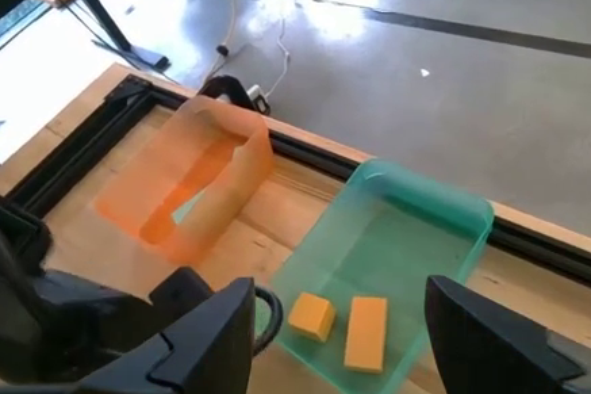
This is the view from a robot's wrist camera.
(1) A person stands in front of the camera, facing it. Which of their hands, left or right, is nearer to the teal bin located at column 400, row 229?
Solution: left
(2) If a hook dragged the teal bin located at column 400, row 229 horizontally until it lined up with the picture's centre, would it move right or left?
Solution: left
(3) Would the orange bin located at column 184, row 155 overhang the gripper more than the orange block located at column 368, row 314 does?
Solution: yes
